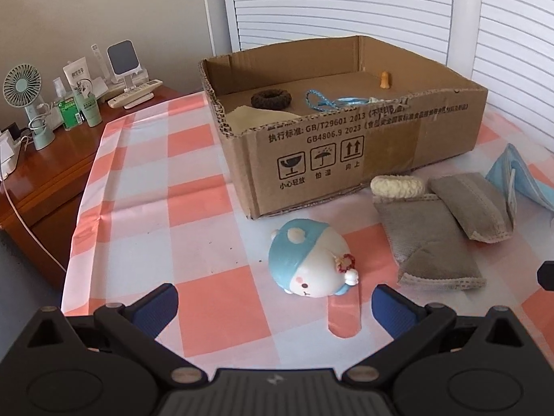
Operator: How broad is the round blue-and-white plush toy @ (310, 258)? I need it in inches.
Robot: 1.9 inches
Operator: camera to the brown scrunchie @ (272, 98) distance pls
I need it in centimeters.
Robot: 32.0 centimeters
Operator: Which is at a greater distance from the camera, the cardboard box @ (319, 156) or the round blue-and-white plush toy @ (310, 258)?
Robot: the cardboard box
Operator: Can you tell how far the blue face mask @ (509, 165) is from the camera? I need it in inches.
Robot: 7.6 inches
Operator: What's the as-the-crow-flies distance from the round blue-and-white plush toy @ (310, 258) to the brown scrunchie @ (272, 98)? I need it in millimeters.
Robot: 226 millimeters
